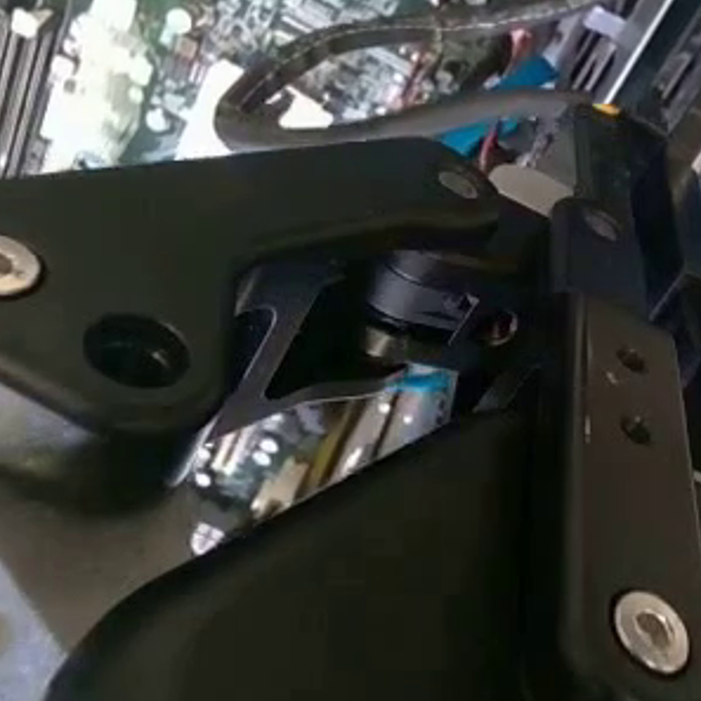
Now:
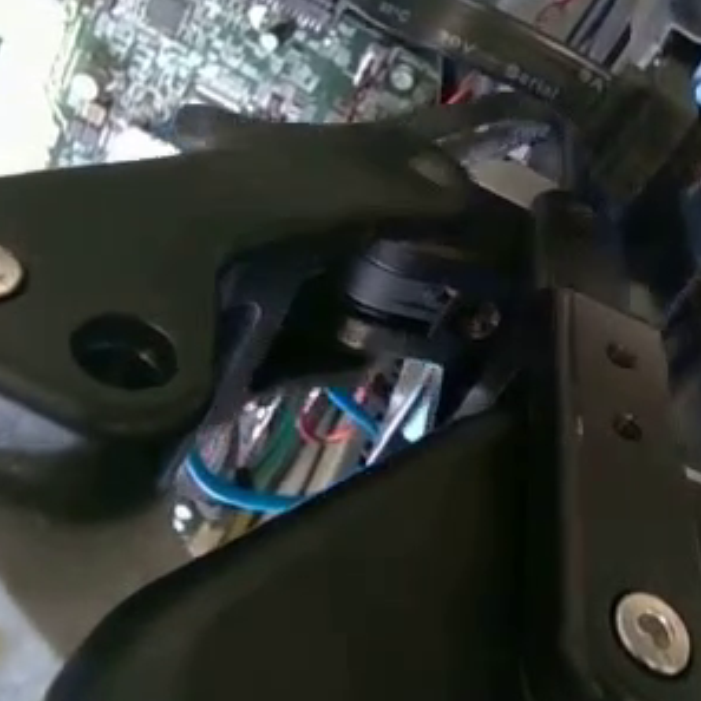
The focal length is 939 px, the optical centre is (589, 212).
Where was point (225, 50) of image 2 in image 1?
out of view
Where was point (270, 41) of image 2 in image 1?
out of view
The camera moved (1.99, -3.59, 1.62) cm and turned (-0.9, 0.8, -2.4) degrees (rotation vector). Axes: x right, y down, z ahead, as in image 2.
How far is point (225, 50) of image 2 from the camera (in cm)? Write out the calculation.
Same point in image 1: out of view, so can't triangulate
Depth by eye ≈ 29.3 cm
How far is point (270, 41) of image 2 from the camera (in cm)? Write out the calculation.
Same point in image 1: out of view, so can't triangulate
Depth by eye ≈ 29.0 cm
